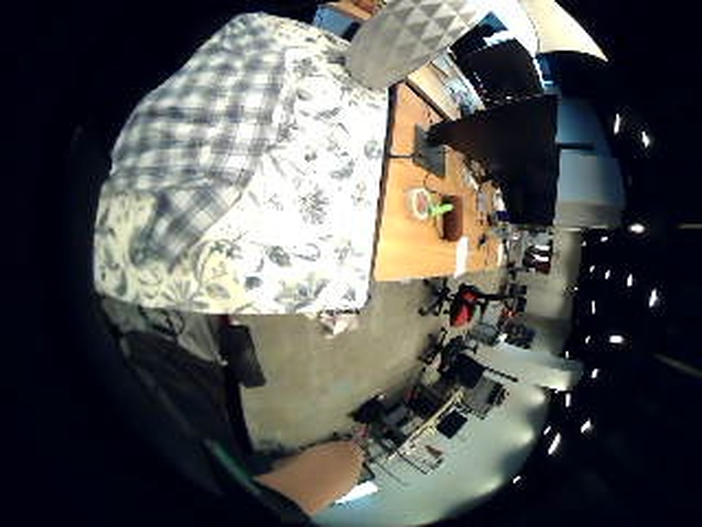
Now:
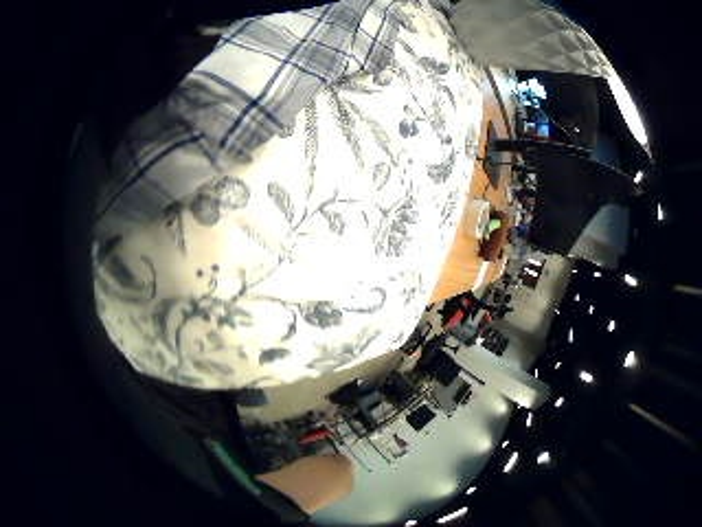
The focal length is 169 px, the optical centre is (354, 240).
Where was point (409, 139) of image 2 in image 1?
[311, 161]
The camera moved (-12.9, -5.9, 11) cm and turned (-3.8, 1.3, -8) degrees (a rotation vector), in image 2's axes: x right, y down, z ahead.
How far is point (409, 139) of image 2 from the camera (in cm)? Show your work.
In image 1: (311, 161)
Lens distortion: too large to triangulate
Estimated depth ≈ 16.0 cm
